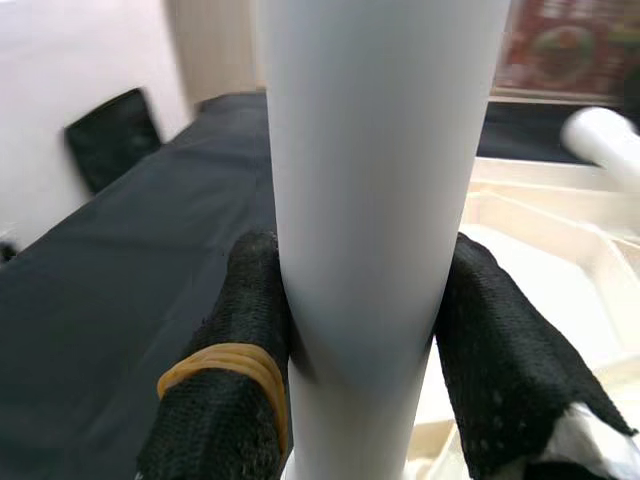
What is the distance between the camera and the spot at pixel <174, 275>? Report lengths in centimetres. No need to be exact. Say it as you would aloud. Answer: thirty-two centimetres
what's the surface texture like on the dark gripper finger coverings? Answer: rough, knitted fabric-like weave
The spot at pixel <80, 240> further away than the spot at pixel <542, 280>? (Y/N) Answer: Y
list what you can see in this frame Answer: A white cylinder, two black fabric-covered gripper fingers, a rubber band, a dark-covered table, a pale tray or bin, another white rounded object and a dark panel by the wall.
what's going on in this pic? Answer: A close-up wrist view of a smooth white cylinder between two dark fabric-wrapped gripper fingers, with a dark-covered surface and a pale bin behind it.
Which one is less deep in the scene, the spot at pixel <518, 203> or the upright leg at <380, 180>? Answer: the upright leg at <380, 180>
